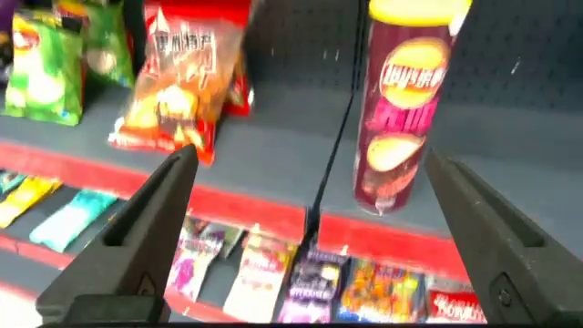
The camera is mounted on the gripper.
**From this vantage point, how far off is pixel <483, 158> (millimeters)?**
Looks like 390 millimeters.

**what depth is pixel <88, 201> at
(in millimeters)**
Maybe 874 millimeters.

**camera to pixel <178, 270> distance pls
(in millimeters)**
That's 712 millimeters.

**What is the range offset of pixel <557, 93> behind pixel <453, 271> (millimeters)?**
153 millimeters behind.

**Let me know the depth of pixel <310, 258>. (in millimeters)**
It's about 699 millimeters away.

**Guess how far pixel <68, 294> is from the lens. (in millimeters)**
64 millimeters.

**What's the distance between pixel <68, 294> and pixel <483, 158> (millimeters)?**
It comes to 444 millimeters.

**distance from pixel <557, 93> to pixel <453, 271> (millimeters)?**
360 millimeters

